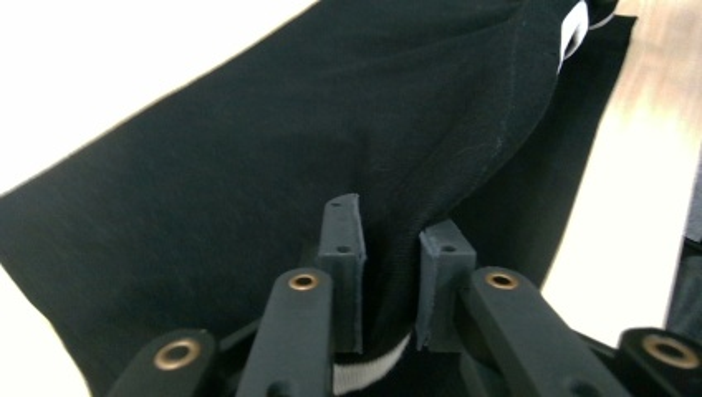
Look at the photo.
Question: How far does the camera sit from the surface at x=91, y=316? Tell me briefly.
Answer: The camera is 130 millimetres from the surface at x=91, y=316.

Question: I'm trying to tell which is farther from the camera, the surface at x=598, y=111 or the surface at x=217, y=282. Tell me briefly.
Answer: My answer is the surface at x=598, y=111.

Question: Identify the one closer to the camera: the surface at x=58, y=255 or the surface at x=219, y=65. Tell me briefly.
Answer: The surface at x=58, y=255 is nearer.

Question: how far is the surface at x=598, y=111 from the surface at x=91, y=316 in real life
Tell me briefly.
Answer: Approximately 274 millimetres.

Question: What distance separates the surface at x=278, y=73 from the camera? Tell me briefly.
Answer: 231 millimetres, roughly.

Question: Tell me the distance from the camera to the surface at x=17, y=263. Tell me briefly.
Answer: I'd say 152 millimetres.

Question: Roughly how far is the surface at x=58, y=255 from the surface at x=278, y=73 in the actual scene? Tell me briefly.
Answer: It comes to 154 millimetres.

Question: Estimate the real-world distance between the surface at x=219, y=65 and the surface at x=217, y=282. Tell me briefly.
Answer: That's roughly 156 millimetres.

